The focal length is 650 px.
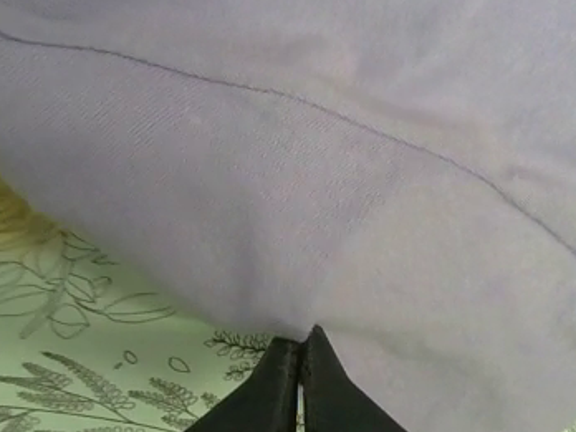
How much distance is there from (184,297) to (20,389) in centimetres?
5.1

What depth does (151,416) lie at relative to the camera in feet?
0.585

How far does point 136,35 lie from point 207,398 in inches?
3.90

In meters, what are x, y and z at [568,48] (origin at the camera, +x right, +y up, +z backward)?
(0.071, 0.042, -0.164)

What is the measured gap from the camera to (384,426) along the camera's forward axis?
0.286 ft

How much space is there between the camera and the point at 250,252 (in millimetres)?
154

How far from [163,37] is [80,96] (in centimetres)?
2.1

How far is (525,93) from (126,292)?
112mm

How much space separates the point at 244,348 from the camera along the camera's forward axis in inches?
6.98

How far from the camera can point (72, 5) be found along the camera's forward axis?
5.18 inches

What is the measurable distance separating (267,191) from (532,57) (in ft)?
0.245

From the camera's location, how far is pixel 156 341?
6.66 inches

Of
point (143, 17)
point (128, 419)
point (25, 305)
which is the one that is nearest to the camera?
point (143, 17)

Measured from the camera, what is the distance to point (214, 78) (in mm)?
143

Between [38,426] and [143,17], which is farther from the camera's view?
[38,426]

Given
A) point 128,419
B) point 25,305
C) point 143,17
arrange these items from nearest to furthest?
point 143,17 → point 25,305 → point 128,419

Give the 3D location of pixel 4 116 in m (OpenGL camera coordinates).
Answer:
(-0.056, 0.019, -0.131)

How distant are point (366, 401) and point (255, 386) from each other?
0.019 m

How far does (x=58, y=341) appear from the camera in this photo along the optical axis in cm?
16.2

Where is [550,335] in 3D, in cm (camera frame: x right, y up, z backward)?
(8.2, -3.7, -19.8)

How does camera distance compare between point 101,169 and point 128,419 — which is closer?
point 101,169

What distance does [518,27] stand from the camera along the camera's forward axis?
0.520 feet
